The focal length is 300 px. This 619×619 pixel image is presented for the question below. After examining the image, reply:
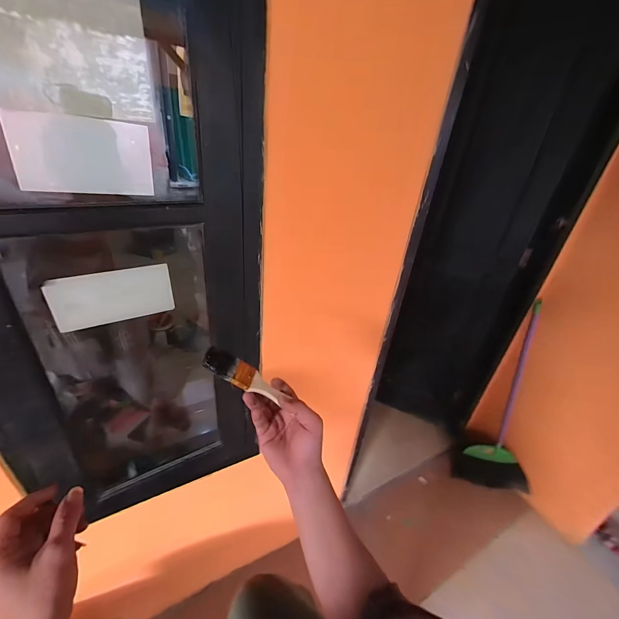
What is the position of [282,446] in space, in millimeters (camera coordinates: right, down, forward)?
(-36, 178, 392)

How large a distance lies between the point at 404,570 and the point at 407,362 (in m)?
1.028

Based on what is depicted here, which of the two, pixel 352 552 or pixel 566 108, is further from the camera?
pixel 566 108

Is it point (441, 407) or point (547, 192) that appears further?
point (441, 407)

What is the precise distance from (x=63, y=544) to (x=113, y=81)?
1.650 feet

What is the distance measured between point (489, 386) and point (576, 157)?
3.413 feet

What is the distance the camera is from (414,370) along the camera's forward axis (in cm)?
190.9

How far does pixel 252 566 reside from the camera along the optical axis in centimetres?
113.5

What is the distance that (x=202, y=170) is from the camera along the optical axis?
455 millimetres

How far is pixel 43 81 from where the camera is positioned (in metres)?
0.332

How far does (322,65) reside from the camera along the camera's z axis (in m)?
0.535

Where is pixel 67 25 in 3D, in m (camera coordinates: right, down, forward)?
(-0.260, -0.306, 0.321)

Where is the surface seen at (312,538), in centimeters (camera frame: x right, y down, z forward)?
(0.3, 28.0, 36.9)

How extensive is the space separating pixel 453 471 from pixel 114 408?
1806mm

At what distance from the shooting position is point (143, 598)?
3.482 ft

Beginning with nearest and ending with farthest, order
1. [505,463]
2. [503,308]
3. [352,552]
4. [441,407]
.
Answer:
[352,552] < [503,308] < [505,463] < [441,407]

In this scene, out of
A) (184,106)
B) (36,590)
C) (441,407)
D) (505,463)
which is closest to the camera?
(36,590)

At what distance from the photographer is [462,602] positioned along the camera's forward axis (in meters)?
1.224

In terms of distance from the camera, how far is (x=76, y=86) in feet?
1.140

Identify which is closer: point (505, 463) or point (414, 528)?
point (414, 528)

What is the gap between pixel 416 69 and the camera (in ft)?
1.638

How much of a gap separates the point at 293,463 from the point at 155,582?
1.207 m

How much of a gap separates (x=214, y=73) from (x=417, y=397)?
1919mm
